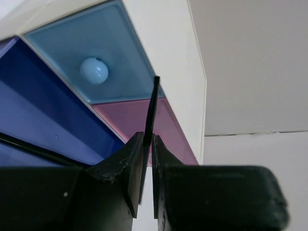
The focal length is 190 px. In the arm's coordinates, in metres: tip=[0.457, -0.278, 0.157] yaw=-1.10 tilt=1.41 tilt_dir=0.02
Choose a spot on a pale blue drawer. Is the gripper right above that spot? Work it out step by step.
Pale blue drawer: at (96, 58)
Spot straight below the gripper: (29, 141)
Offset right in the image ≈ -0.043 m (as if seen from straight overhead; perspective puts the point's pixel right of the landing spot)
Offset up in the image ≈ 0.051 m
Image right, in the arm's axes = (cos(yaw), sin(yaw)) = (cos(-1.10), sin(-1.10)) = (0.454, -0.891)
Image up, in the arm's axes = (-sin(yaw), cos(yaw)) = (0.891, 0.454)
Move = offset right × image right + offset up × image up = -0.043 × (0.454, -0.891) + 0.051 × (0.891, 0.454) = (0.026, 0.061) m
Goal = tip + move = (0.457, -0.278) + (0.026, 0.061) = (0.483, -0.217) m
Length of the move = √(0.026² + 0.061²) = 0.066 m
Lined up (within 0.02 m)? 0.066 ≥ 0.02, so no
